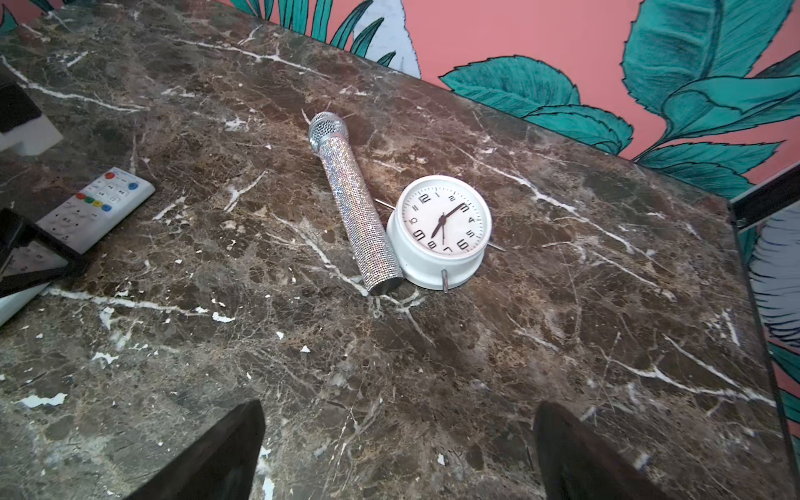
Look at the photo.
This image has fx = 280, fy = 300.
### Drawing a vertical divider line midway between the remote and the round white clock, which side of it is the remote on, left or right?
left

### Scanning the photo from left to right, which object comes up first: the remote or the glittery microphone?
the remote

